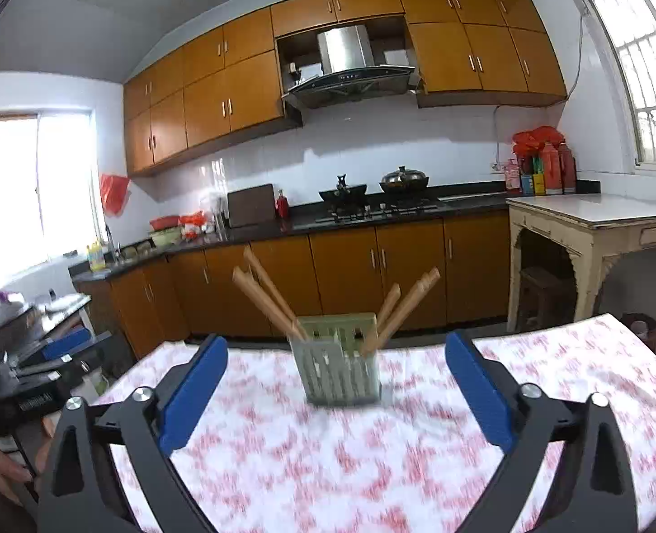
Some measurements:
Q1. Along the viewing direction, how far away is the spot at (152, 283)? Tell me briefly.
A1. The camera is 1.71 m from the spot at (152, 283).

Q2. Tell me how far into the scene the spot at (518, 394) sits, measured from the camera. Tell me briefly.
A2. 0.07 m from the camera.

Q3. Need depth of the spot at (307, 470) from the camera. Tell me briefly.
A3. Close to 0.31 m.

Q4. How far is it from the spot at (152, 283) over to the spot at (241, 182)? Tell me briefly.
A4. Looks like 1.10 m.

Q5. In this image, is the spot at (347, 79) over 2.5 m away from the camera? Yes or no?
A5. no

